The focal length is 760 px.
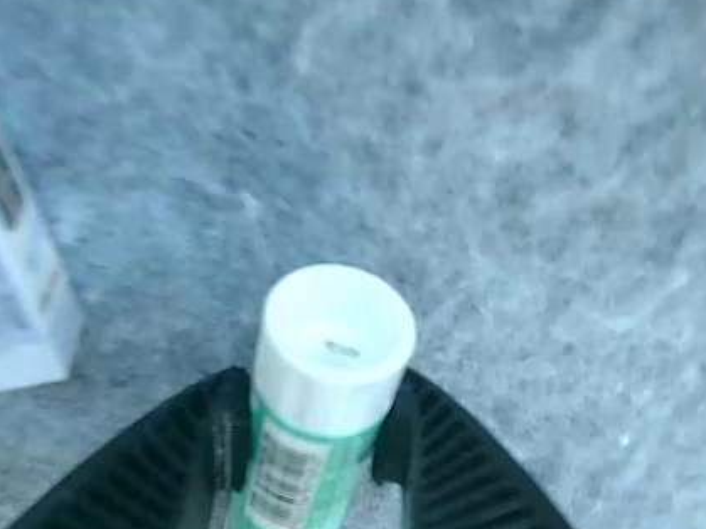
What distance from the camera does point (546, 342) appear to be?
139 mm

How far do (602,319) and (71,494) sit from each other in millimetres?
93

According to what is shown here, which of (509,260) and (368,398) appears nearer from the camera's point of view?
(368,398)

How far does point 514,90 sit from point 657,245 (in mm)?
40

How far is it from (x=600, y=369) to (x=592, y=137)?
0.160 ft

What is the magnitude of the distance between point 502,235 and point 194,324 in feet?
0.176

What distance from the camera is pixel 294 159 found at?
0.113 m

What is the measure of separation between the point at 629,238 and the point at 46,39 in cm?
9.5

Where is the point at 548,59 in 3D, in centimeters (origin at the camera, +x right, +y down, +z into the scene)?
(2.8, -2.9, 10.9)

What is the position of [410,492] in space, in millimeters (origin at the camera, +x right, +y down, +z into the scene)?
(7, 29, 99)

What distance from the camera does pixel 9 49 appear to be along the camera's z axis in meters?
0.099

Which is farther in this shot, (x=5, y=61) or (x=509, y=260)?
(x=509, y=260)

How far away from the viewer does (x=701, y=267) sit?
13.4 centimetres

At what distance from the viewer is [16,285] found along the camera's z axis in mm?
102

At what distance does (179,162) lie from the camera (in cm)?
11.1

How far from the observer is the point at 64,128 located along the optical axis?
10.6 centimetres

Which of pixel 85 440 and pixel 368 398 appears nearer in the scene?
pixel 368 398

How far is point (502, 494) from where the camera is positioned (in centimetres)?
9.8

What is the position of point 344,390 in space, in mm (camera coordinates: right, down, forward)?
(-1, 17, 104)

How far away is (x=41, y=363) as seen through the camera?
11.0 centimetres
